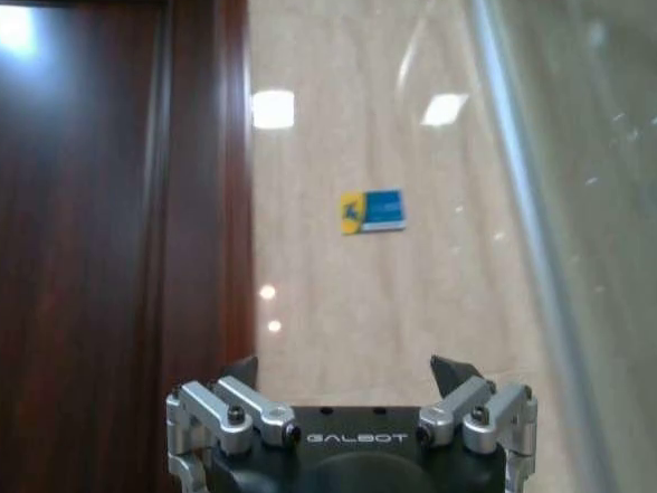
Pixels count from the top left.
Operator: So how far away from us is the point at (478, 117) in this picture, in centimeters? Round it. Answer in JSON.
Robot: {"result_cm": 74}
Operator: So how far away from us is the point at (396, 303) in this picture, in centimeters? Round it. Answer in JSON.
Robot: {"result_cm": 61}
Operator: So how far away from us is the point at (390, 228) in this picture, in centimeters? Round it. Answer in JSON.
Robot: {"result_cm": 64}
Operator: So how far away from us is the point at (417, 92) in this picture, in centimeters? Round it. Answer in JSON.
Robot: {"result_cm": 74}
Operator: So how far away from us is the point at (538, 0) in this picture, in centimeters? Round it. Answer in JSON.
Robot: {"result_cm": 73}
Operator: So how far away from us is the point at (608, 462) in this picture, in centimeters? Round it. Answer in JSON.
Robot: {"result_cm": 54}
